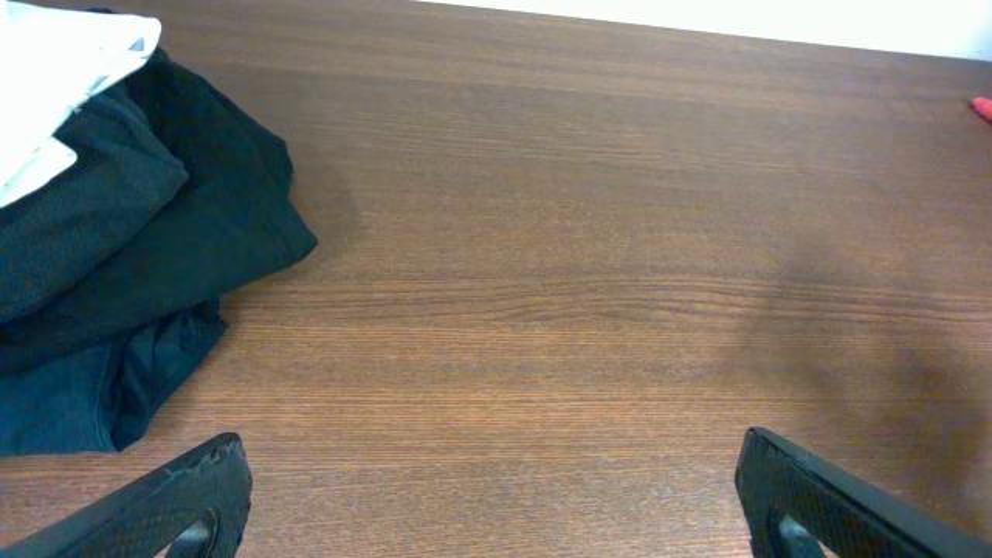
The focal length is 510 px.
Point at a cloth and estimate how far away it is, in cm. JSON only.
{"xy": [81, 405], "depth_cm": 25.8}
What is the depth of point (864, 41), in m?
0.670
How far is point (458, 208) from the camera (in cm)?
42.3
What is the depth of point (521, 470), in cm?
31.6
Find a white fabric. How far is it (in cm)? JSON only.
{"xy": [70, 51], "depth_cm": 28.8}
